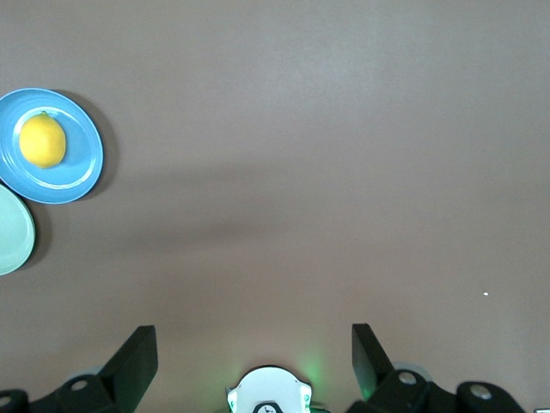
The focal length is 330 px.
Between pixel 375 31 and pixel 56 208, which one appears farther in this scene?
pixel 56 208

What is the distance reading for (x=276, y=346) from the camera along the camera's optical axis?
0.72m

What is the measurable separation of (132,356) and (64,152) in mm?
587

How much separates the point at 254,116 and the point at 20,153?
42.4cm

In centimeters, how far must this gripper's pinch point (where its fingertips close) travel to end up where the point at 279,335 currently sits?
58.6

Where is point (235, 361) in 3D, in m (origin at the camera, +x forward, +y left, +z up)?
(0.726, 0.092, -0.337)

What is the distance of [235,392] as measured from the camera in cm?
73.3

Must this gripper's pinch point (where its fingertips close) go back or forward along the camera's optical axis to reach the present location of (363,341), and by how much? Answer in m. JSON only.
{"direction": "back", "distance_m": 0.033}

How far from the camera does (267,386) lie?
0.69m

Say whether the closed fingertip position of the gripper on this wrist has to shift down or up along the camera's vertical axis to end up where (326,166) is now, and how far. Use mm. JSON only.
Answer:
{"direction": "up", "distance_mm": 135}

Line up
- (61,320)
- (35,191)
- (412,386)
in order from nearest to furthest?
(412,386)
(35,191)
(61,320)

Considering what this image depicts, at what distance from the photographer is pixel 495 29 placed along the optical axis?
55.0 centimetres

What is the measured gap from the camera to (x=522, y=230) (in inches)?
25.59

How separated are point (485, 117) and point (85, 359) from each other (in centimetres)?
94.1

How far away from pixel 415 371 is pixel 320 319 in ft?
0.84

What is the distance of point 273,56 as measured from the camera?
1.829 feet

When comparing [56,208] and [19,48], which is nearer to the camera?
[19,48]

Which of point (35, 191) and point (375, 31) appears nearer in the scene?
point (375, 31)

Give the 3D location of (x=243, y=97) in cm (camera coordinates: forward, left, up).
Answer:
(57.5, 5.8, 19.1)

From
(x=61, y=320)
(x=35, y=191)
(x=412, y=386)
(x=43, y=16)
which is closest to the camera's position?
(x=412, y=386)

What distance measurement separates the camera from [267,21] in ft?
1.78

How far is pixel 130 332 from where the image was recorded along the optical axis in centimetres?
70.3

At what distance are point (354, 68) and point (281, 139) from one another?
0.17 meters

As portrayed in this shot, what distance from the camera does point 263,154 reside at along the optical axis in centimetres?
60.3

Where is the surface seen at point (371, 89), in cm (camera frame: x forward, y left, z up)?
(57.4, -16.4, 20.6)

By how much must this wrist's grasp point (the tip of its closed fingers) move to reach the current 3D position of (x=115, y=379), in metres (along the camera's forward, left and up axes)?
(-0.051, 0.045, 0.001)

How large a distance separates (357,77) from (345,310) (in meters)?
0.45
